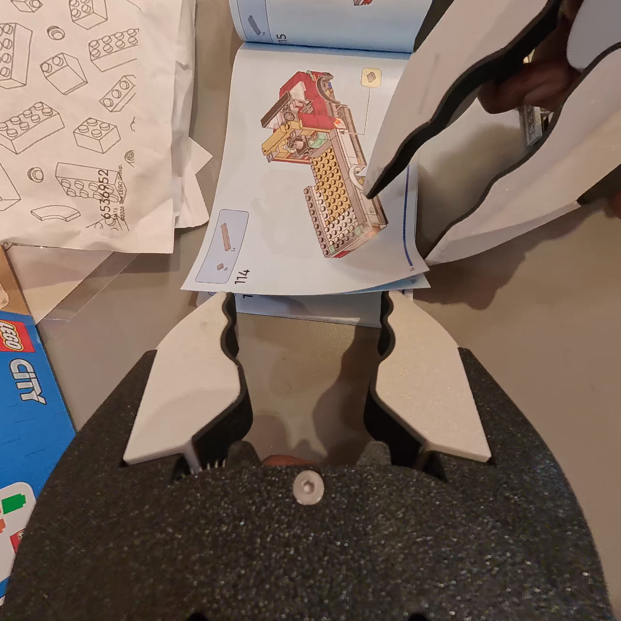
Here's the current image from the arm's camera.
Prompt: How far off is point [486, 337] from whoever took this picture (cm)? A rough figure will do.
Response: 15 centimetres

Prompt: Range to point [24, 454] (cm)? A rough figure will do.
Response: 12 centimetres

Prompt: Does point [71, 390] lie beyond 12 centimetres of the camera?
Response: yes

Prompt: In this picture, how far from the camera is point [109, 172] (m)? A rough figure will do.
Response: 0.13 metres

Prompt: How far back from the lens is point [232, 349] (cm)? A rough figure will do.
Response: 10 centimetres

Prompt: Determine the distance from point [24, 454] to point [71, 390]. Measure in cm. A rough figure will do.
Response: 4 centimetres

